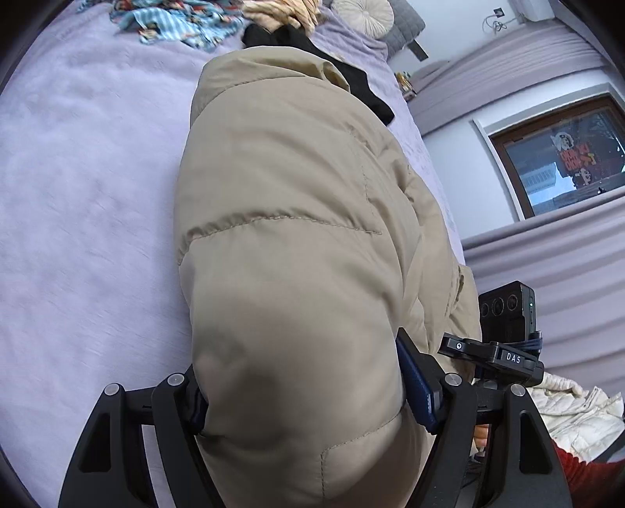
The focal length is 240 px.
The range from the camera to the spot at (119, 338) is 0.153 m.
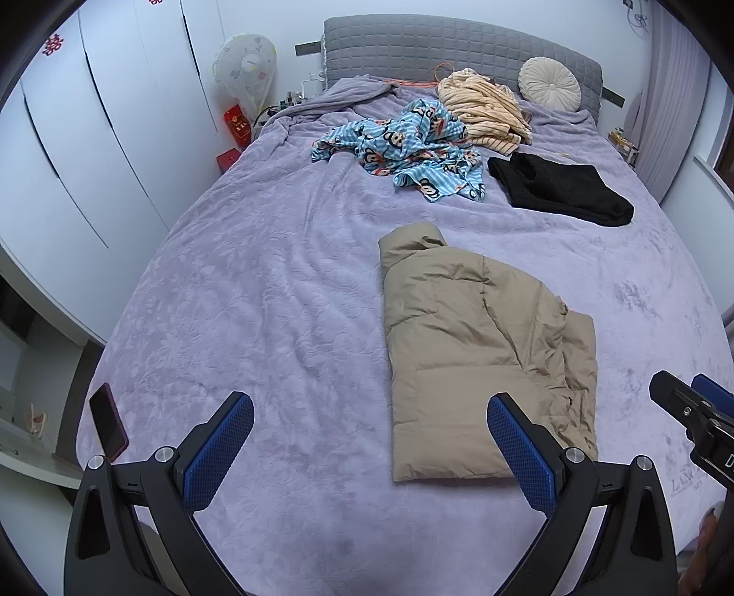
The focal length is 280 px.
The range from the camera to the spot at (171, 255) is 0.547 m.
